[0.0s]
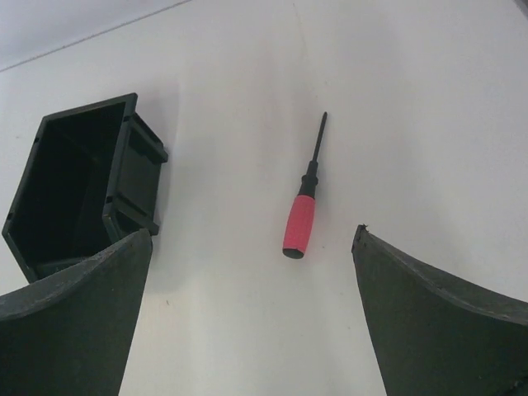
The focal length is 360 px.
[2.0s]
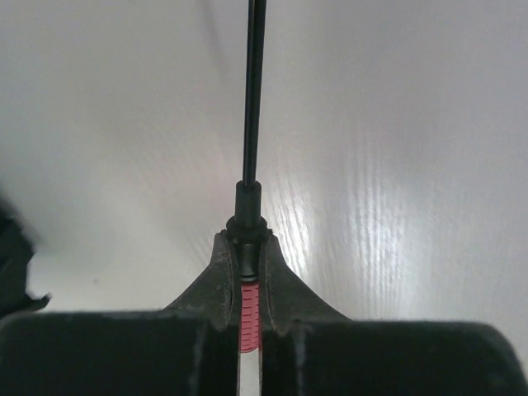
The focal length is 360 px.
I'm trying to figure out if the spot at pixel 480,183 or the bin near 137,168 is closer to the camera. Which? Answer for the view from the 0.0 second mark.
The spot at pixel 480,183 is closer to the camera.
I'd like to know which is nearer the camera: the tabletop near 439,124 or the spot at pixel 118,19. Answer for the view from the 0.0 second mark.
the tabletop near 439,124
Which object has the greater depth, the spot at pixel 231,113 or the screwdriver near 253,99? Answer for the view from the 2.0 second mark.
It's the spot at pixel 231,113.
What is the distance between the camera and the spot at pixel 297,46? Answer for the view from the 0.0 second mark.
The depth is 15.9 inches.
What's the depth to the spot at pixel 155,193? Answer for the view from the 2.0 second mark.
The spot at pixel 155,193 sits about 8.1 inches away.
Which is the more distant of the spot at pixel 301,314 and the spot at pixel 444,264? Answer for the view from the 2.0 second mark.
The spot at pixel 444,264 is the more distant one.
